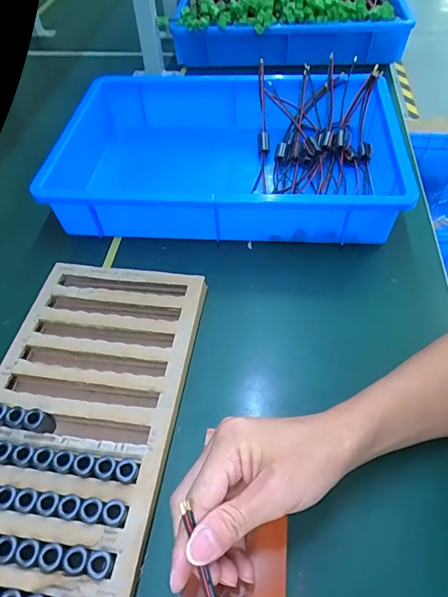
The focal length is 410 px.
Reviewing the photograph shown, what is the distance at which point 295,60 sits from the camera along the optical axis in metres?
0.68

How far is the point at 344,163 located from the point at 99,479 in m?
0.47

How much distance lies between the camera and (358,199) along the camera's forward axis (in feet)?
1.39

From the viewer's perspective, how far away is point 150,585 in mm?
306

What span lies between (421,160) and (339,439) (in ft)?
3.21

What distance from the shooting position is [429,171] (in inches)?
42.50

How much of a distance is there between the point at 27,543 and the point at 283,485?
191mm

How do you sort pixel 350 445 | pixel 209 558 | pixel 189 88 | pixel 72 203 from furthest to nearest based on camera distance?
pixel 189 88 → pixel 72 203 → pixel 350 445 → pixel 209 558

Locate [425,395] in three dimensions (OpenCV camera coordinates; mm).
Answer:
(150, 73, 308)

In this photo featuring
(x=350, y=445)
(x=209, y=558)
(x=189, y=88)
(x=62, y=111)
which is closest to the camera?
(x=209, y=558)

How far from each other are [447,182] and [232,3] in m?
0.76

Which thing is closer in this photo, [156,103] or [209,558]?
[209,558]

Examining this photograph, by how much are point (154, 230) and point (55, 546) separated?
0.33 meters

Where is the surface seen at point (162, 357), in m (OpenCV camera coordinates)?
(-0.058, 0.056, 0.390)

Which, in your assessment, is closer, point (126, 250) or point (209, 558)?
point (209, 558)

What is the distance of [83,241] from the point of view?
52.6 cm

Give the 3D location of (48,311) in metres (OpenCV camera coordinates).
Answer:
(-0.180, 0.013, 0.424)

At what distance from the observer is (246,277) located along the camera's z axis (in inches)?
18.98

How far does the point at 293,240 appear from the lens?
0.49m

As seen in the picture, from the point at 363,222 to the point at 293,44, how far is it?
1.251ft

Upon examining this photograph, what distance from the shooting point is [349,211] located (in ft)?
1.43

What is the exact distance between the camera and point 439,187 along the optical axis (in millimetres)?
1121

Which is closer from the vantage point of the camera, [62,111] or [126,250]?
[126,250]
